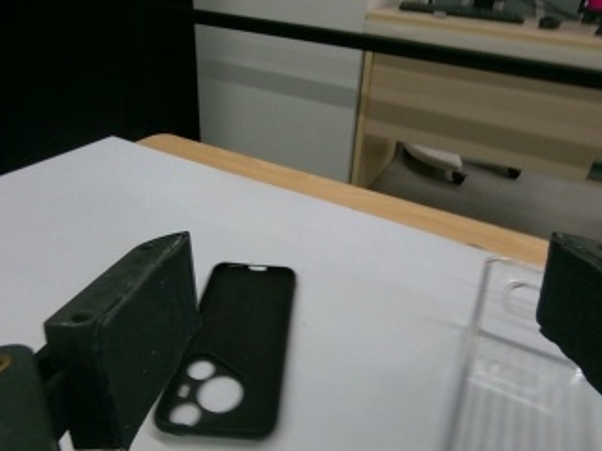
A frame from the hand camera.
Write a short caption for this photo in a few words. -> Gripper above a phone case and clear tray
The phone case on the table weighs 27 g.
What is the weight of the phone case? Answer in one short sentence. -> The phone case weighs 27 g.
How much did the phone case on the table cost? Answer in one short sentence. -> I can't tell the phone case's price from the photo.
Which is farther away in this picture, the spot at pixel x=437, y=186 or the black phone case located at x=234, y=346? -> spot at pixel x=437, y=186
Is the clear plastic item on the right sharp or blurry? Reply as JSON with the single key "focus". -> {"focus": "blurry"}
